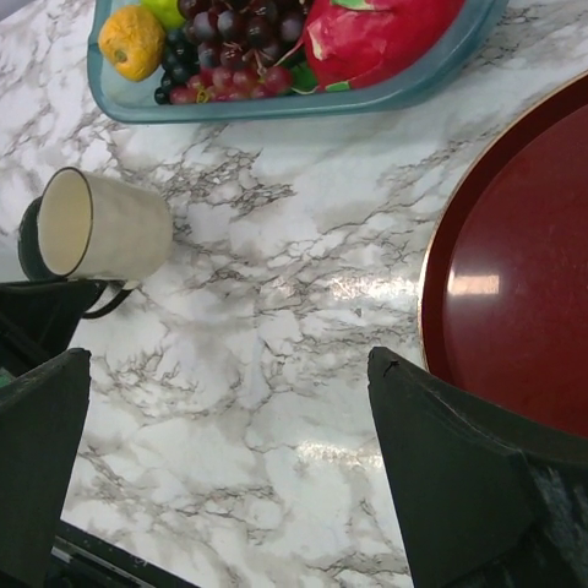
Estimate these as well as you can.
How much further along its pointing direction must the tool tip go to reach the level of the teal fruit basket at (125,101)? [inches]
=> The teal fruit basket at (125,101) is 14.0 in ahead.
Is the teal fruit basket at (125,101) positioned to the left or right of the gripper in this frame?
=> Easy: left.
